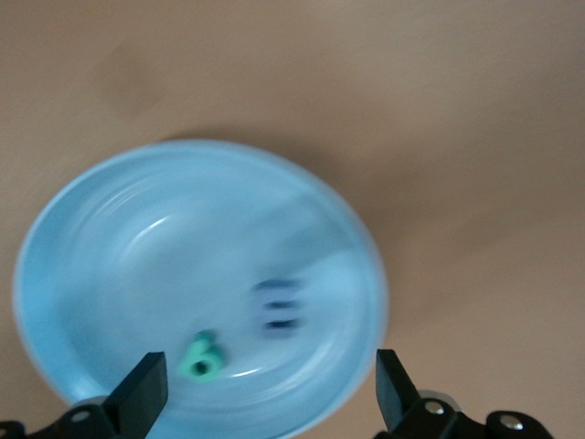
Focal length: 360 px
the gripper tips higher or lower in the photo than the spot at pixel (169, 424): higher
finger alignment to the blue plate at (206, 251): 4.1 centimeters left / 4.2 centimeters up
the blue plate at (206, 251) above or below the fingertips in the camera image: above
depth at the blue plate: 20.3 centimeters
